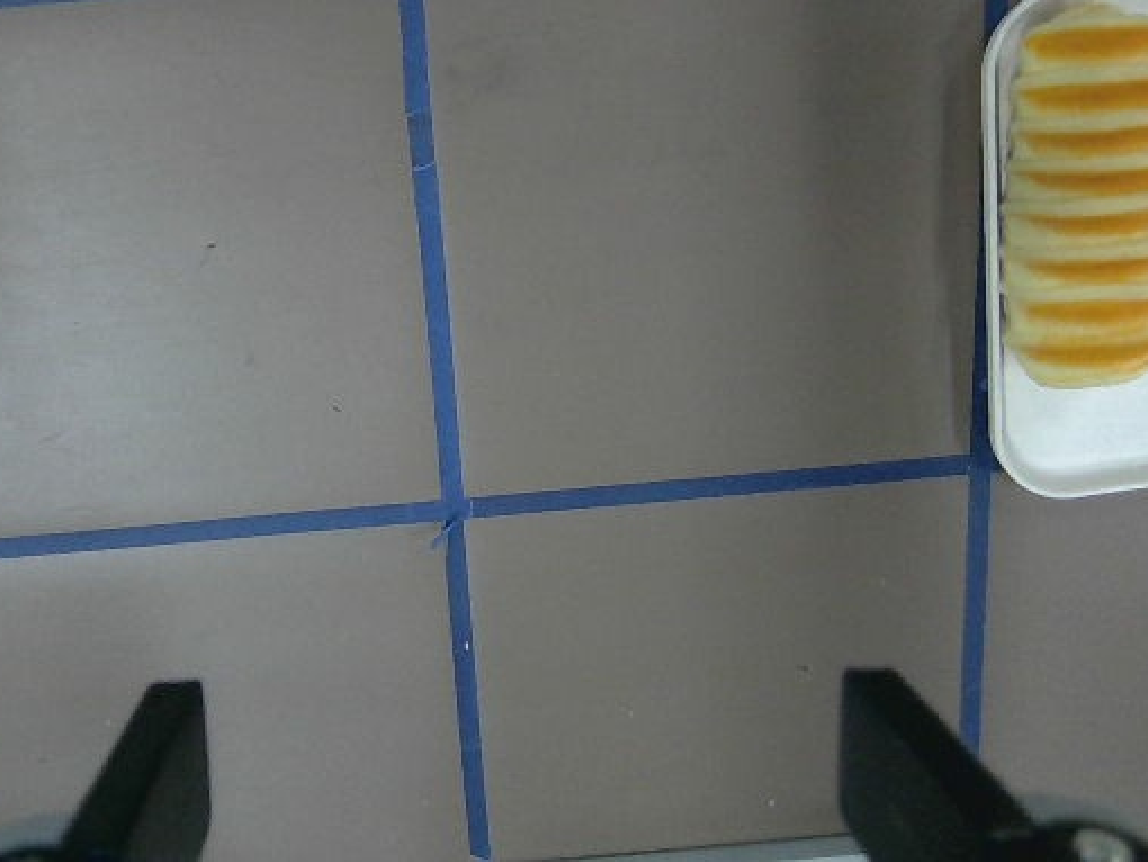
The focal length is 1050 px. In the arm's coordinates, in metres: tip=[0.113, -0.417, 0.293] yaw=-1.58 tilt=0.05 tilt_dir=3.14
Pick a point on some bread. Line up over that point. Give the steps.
Bread: pixel (1077, 210)
Spot straight below the gripper: (467, 341)
Error right in the picture: about 0.237 m
Error up in the picture: about 0.053 m
Picture right, in the arm's axes = (cos(yaw), sin(yaw)) = (cos(-1.58), sin(-1.58)) = (-0.009, -1.000)
Picture up, in the arm's axes = (-sin(yaw), cos(yaw)) = (1.000, -0.009)
Move = error right * picture right + error up * picture up = 0.237 * (-0.009, -1.000) + 0.053 * (1.000, -0.009) = (0.051, -0.237) m
Target = tip + move = (0.113, -0.417) + (0.051, -0.237) = (0.164, -0.654) m
Length of the move = sqrt(0.051^2 + (-0.237)^2) = 0.242 m
Lined up already (within 0.02 m)? 0.242 >= 0.02, so no
